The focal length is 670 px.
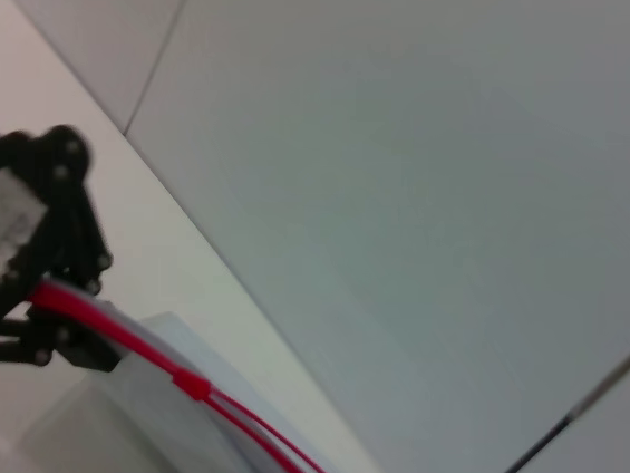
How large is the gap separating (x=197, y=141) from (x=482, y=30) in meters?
0.261

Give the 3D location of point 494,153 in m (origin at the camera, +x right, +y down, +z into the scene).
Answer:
(0.100, -0.046, 0.375)

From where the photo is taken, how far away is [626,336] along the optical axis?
33.4 centimetres

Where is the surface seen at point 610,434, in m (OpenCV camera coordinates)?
(0.149, 0.100, 0.341)

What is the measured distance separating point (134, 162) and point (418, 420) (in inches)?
13.43

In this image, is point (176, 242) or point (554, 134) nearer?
point (554, 134)

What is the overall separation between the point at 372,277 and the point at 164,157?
9.51 inches

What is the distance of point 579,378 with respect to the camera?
350 millimetres

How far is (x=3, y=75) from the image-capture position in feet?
2.024

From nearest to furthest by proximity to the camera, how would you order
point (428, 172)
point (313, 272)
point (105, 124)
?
point (428, 172) < point (313, 272) < point (105, 124)

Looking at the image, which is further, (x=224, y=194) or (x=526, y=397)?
(x=224, y=194)

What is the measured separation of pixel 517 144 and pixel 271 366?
0.228 meters

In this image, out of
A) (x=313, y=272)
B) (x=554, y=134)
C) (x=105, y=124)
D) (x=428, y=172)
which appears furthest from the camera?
(x=105, y=124)

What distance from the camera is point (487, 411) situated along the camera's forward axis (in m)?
0.387

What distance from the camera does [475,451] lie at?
1.290 feet

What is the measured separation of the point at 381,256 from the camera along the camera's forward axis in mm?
432

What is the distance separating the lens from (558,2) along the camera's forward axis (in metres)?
0.345

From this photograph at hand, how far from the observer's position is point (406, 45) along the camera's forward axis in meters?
0.409

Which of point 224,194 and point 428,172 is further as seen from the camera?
point 224,194

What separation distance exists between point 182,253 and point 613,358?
1.056 feet

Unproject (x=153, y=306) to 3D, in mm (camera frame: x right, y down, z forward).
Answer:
(-112, 48, 471)

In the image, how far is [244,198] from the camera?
51.8cm

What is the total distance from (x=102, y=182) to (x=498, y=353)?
34.8 centimetres
